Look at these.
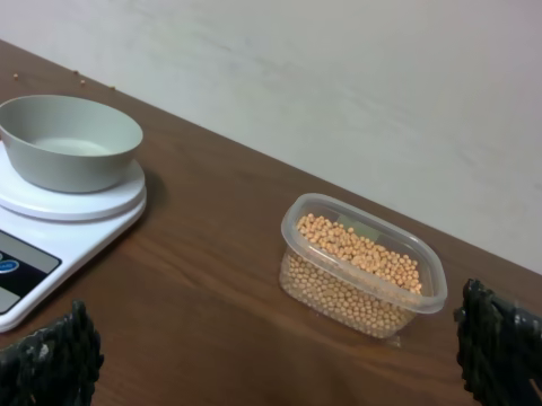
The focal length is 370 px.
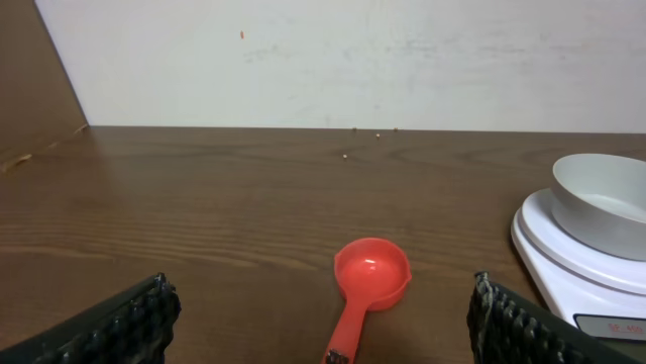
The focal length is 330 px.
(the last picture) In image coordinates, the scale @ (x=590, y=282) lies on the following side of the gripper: right.
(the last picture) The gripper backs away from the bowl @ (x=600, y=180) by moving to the left.
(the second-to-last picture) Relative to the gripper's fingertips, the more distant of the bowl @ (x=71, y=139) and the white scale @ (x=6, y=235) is the bowl.
